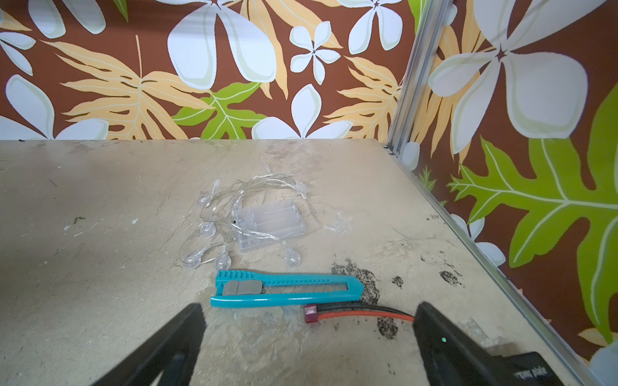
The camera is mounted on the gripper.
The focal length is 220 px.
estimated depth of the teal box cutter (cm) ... 20
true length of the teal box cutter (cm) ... 14
